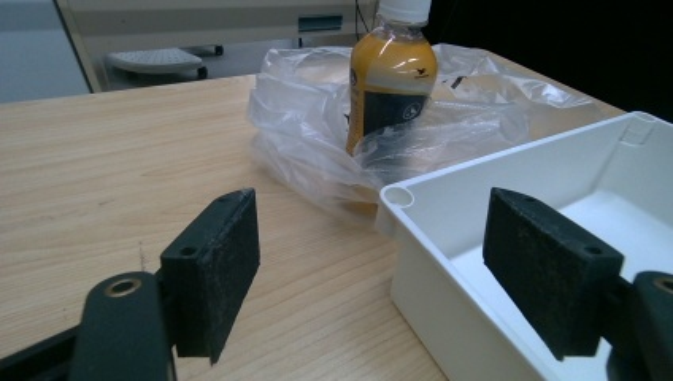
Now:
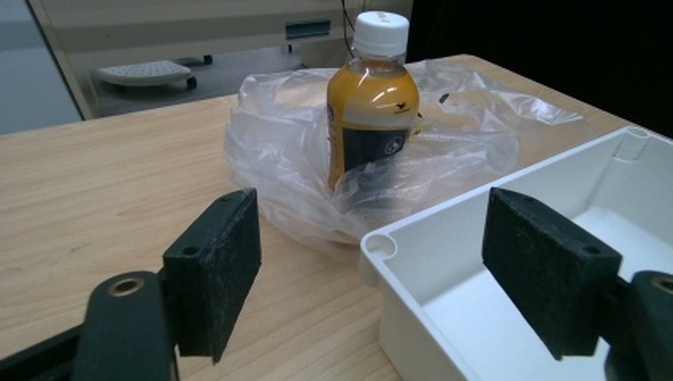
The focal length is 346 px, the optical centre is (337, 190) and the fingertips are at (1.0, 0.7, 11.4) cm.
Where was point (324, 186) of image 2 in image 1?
[343, 149]
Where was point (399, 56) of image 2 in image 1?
[421, 24]
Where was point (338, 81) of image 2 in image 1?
[363, 47]
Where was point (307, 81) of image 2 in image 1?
[325, 59]
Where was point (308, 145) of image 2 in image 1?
[328, 113]
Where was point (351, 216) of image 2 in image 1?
[371, 171]
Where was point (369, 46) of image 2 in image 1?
[394, 13]
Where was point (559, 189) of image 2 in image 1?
[565, 169]
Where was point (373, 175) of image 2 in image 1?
[391, 137]
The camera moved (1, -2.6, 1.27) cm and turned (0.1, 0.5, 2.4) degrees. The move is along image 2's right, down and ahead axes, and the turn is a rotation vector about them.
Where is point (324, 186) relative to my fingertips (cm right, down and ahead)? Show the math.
Same point in image 1: (343, 149)
Lens distortion: small
With the camera's turn undone = (343, 149) rotated by (-0.1, -0.5, -2.4) degrees = (338, 149)
Parallax in y = 149 − 186 = -37 px
Pixels from centre = 149 − 190 = -41 px
Depth = (focal length × move down − pixels from centre × move ahead) / parallax = (346 × (-2.6) − (-41) × 1.27) / (-37) = (-899.6 − (-52.07)) / (-37) = -847.53 / (-37) = 22.9 cm
Right of the camera = (x − centre x) × depth / focal length = (324 − 337) × 22.9 / 346 = -0.9 cm
Down from the camera = (y − centre y) × depth / focal length = (186 − 190) × 22.9 / 346 = -0.3 cm
From the fingertips = (right, down, depth) − fingertips = (-0.9, -0.3, 22.9) − (1.0, 0.7, 11.4) = (-1.9, -1.0, 11.5) cm
Would the fingertips close on that exact spot? no
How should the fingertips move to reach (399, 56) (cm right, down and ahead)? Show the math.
Same point in image 1: (421, 24)
Lens distortion: small
With the camera's turn undone = (421, 24) rotated by (-0.1, -0.5, -2.4) degrees = (411, 22)
Parallax in y = 22 − 56 = -34 px
Pixels from centre = 22 − 190 = -168 px
Depth = (focal length × move down − pixels from centre × move ahead) / parallax = (346 × (-2.6) − (-168) × 1.27) / (-34) = (-899.6 − (-213.36)) / (-34) = -686.24 / (-34) = 20.2 cm
Right of the camera = (x − centre x) × depth / focal length = (399 − 337) × 20.2 / 346 = 3.6 cm
Down from the camera = (y − centre y) × depth / focal length = (56 − 190) × 20.2 / 346 = -7.8 cm
From the fingertips = (right, down, depth) − fingertips = (3.6, -7.8, 20.2) − (1.0, 0.7, 11.4) = (2.6, -8.5, 8.8) cm
Would the fingertips close on that exact spot? no
